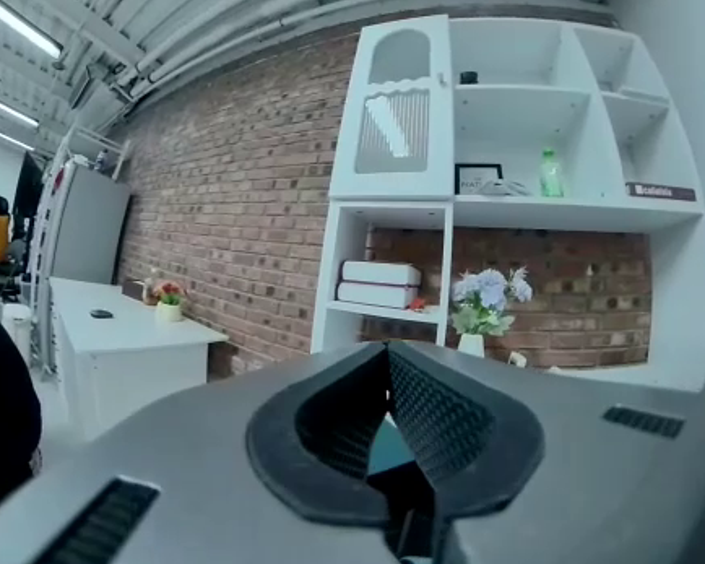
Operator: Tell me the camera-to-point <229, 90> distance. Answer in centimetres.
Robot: Point <229, 90> sits about 127.6 cm away.
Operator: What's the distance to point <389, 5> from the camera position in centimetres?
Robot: It's 82.0 cm away.
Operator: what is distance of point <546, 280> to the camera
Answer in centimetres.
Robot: Somewhere near 64.8 cm.
